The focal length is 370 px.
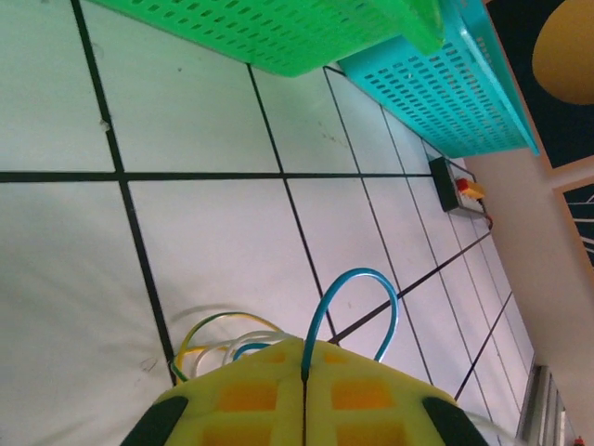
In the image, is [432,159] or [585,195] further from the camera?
[585,195]

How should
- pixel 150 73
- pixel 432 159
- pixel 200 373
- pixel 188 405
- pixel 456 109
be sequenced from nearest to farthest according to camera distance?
1. pixel 188 405
2. pixel 200 373
3. pixel 150 73
4. pixel 456 109
5. pixel 432 159

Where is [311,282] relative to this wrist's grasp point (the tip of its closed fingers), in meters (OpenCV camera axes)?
(0.008, -0.001, 0.115)

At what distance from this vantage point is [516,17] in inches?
23.93

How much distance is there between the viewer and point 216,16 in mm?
163

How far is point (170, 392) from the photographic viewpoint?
6.6 cm

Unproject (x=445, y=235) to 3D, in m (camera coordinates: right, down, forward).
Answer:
(0.170, 0.012, 0.416)

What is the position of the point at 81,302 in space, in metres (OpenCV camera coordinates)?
(-0.069, 0.025, 0.117)

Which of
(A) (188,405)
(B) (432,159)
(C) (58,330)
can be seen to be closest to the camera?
(A) (188,405)

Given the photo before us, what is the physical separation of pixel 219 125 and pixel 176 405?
0.154m

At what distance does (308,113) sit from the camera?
0.265m

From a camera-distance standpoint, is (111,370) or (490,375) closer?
(111,370)

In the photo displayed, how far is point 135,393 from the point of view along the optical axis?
0.396ft

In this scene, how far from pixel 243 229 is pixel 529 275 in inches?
24.62

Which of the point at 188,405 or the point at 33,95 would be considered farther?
the point at 33,95

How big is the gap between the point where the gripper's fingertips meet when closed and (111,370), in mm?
67

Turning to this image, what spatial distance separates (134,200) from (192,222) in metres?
0.027

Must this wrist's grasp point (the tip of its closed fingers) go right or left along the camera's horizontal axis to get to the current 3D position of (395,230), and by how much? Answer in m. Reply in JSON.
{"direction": "right", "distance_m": 0.086}

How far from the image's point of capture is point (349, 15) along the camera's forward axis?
17.3cm

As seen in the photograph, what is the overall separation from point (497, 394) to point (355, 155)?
30.4 cm

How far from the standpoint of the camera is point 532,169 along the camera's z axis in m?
0.613

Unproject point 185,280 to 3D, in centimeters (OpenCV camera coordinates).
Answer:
(-4.4, 2.2, 14.8)

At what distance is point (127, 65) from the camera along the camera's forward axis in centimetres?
15.8

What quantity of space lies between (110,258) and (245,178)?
0.276ft

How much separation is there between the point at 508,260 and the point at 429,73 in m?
0.462

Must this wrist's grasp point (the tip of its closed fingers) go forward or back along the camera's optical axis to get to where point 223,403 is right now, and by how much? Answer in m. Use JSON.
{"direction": "back", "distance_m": 0.026}

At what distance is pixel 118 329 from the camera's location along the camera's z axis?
12.3cm
